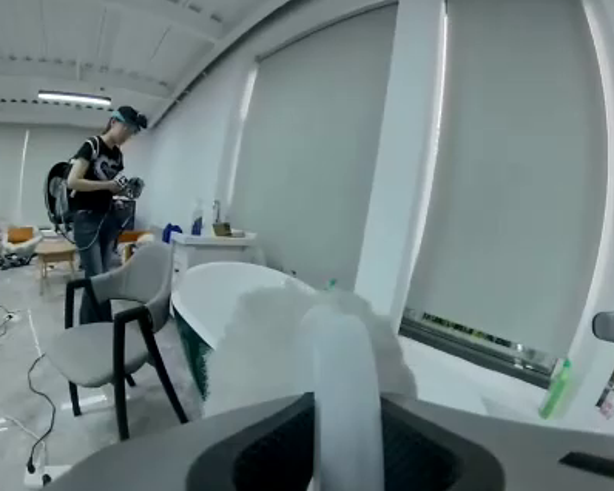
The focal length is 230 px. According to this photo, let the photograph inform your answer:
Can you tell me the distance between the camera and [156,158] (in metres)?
3.899

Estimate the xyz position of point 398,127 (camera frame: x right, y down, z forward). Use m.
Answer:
(0.390, -0.535, 0.948)

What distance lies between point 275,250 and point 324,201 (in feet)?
1.749

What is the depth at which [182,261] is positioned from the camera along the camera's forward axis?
133.0 cm

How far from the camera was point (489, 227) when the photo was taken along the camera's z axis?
81.2 centimetres

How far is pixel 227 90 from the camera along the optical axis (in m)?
2.134

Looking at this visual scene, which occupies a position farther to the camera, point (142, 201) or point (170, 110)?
point (142, 201)

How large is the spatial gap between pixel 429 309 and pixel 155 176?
465.0 centimetres

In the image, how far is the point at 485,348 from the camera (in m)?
0.850

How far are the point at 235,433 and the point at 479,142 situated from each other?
4.016ft

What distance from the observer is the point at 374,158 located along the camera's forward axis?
46.30 inches

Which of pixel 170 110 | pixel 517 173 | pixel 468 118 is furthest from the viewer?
pixel 170 110

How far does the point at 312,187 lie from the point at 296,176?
171 millimetres

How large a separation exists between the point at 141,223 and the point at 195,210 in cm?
453.5

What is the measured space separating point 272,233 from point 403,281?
1.034 meters

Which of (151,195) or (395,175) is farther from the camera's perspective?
(151,195)

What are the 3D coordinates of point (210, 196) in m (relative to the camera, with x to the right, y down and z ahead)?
(-0.911, -0.471, 2.174)

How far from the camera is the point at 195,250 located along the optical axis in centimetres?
132.4

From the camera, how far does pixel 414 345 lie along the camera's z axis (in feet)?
3.266

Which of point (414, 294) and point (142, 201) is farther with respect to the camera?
point (142, 201)

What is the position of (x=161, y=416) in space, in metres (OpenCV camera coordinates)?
(-0.722, 0.771, 0.846)

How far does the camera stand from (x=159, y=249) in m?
0.930

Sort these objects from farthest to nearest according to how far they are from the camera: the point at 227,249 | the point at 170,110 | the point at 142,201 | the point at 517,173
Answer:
the point at 142,201, the point at 170,110, the point at 227,249, the point at 517,173
